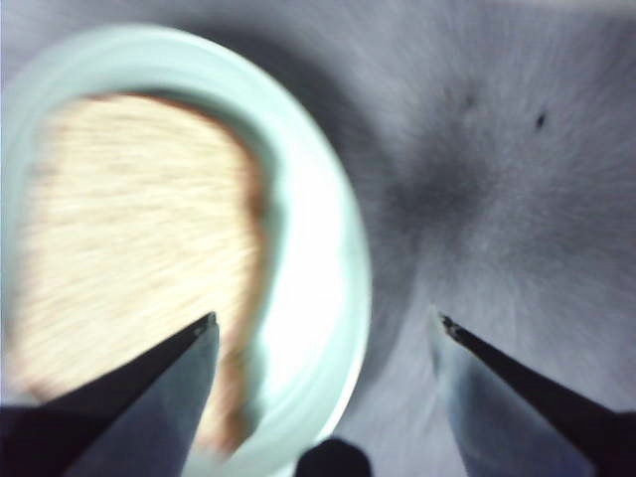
> Work out how far the spot at pixel (331, 36) is from the spot at pixel (81, 186). Use mm. Tell me briefly.
Just about 122 millimeters.
> What's the camera's distance to the spot at pixel (331, 36), in mm? Answer in a sentence.
The depth is 171 millimeters.
> Let me check the distance from the spot at pixel (493, 32) to the spot at pixel (609, 110). Use mm. Tell me briefly.
Just about 46 millimeters.
